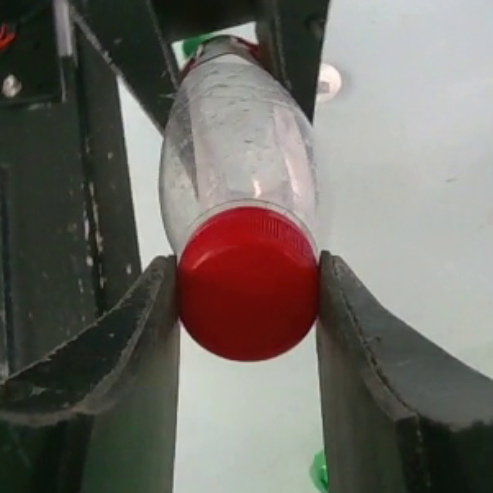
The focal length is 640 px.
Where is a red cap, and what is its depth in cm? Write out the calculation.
Position in the image: (246, 279)
Endpoints: (248, 208), (248, 361)
Size in the image = 361 - 208 = 153 px
Real size ~ 3.3 cm
Depth = focal length * real size / size in the image = 640 * 3.3 / 153 = 13.8 cm
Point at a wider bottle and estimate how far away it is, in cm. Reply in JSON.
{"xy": [236, 177], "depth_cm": 15.7}
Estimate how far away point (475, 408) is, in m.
0.065
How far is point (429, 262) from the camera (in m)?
0.456
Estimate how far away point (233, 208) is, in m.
0.144
